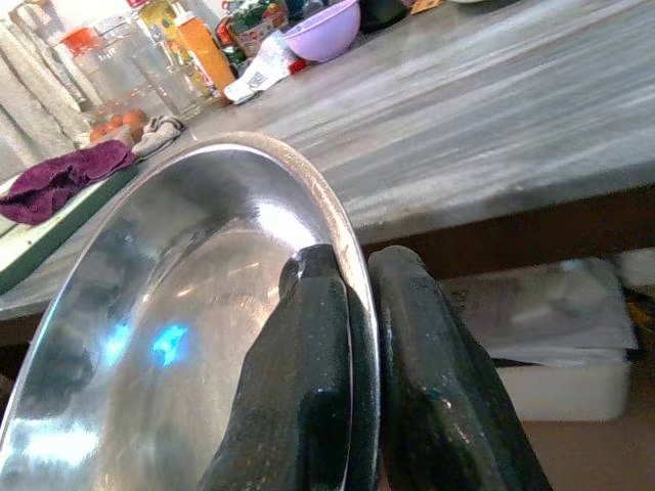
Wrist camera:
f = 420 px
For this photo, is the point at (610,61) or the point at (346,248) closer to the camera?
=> point at (346,248)
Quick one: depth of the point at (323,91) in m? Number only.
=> 0.530
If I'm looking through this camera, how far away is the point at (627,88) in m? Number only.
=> 0.244
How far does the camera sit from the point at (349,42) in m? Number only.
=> 0.658
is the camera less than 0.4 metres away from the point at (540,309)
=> nope
